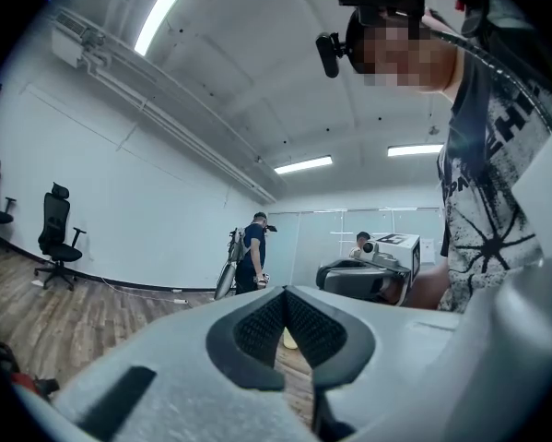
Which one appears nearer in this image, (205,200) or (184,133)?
(184,133)

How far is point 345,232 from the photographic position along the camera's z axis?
300.0cm

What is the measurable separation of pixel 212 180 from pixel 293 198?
7.548ft

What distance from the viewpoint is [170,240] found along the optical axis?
2.383 metres

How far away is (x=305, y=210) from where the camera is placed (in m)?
3.738

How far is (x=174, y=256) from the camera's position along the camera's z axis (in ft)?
7.988

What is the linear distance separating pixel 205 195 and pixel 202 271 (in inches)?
70.34

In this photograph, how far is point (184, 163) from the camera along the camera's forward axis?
8.421ft

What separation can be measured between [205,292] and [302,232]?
9.337 feet

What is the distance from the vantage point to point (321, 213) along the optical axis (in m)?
3.476

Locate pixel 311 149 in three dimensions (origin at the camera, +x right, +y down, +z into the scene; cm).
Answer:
(91.0, -182.0, 325.7)

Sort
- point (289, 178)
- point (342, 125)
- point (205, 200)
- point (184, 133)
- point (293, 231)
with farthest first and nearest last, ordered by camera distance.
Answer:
point (289, 178), point (293, 231), point (205, 200), point (342, 125), point (184, 133)

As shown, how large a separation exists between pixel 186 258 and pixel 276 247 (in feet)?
7.456

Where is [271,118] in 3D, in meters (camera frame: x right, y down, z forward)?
(-0.116, -2.271, 2.671)

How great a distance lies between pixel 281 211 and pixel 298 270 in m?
1.780

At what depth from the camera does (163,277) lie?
2204 millimetres

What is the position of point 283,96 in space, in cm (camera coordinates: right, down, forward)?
(12.4, -239.8, 213.8)

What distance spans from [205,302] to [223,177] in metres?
2.931

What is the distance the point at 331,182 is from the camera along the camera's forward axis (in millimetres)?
3608

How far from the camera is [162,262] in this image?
221.9cm

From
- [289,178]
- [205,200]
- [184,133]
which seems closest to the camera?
[184,133]

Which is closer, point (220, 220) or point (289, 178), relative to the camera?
point (220, 220)

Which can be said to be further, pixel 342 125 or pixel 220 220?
pixel 220 220
